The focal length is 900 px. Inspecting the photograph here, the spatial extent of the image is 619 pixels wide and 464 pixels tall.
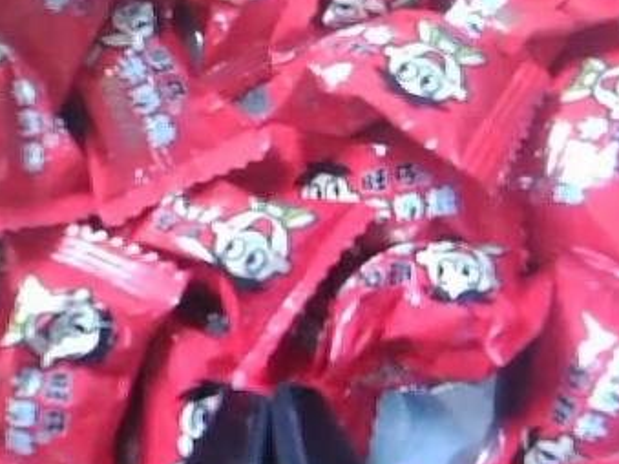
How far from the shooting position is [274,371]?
0.13 metres

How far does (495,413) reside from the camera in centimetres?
13.2

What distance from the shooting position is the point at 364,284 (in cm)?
12.8

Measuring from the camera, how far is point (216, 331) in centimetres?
13.1

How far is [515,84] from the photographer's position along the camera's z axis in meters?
0.13

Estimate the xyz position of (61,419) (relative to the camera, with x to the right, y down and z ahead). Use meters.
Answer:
(-0.036, 0.027, 0.128)

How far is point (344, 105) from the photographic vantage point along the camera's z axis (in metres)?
0.13

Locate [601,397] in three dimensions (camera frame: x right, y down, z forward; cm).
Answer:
(3.9, 2.2, 12.4)

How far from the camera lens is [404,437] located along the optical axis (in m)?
0.13

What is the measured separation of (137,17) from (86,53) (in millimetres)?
11

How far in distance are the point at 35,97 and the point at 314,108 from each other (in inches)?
1.66

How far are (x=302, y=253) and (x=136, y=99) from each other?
3.6 cm

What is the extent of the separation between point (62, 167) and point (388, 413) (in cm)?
6.1

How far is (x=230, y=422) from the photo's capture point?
10.3cm

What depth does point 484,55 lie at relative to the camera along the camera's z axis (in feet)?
0.42

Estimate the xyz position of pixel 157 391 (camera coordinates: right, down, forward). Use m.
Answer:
(-0.022, 0.023, 0.131)

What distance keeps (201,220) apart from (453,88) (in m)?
0.04

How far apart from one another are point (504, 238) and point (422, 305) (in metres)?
0.02
